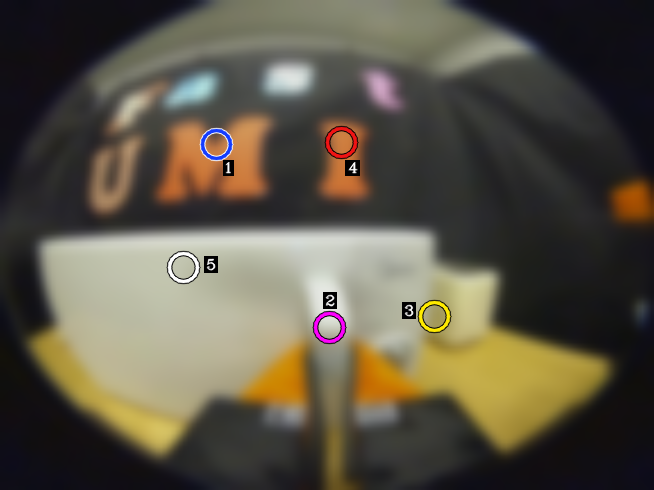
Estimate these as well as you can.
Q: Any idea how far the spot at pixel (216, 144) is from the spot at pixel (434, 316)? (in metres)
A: Taking depth into account, the spot at pixel (216, 144) and the spot at pixel (434, 316) are 0.785 m apart.
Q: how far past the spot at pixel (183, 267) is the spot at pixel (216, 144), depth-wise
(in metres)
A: Along the optical axis, the spot at pixel (216, 144) is offset behind the spot at pixel (183, 267) by 0.444 m.
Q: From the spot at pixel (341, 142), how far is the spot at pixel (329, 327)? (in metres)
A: The distance of the spot at pixel (341, 142) from the spot at pixel (329, 327) is about 0.684 m.
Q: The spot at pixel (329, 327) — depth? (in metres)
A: The z-distance from the camera to the spot at pixel (329, 327) is 0.112 m.
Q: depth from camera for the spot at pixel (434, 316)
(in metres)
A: Measured from the camera, the spot at pixel (434, 316) is 0.370 m away.
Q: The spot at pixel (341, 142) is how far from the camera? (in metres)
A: The z-distance from the camera to the spot at pixel (341, 142) is 0.643 m.
